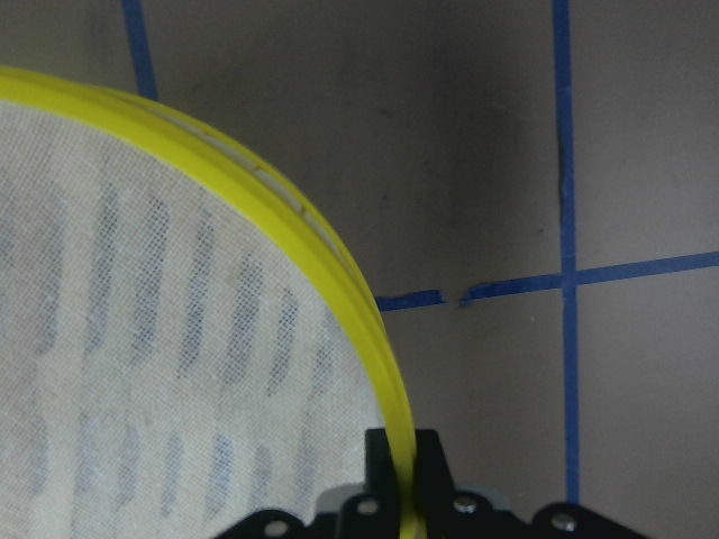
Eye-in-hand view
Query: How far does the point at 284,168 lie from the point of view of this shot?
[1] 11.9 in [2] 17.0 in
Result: 1
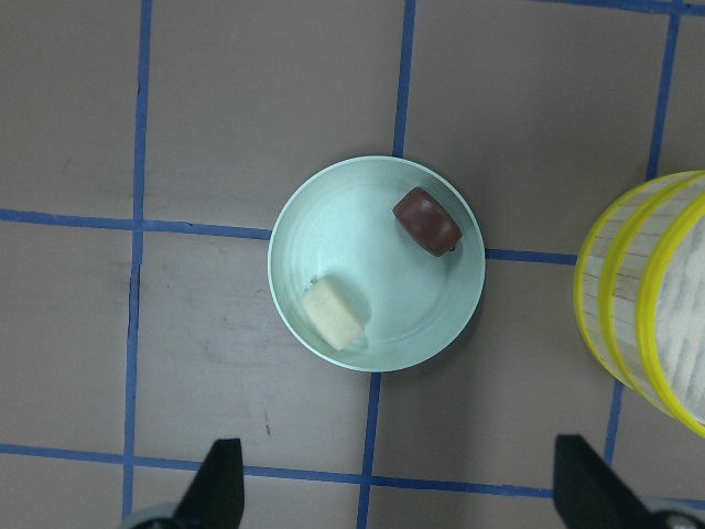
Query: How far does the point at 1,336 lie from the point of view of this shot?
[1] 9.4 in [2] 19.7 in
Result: 2
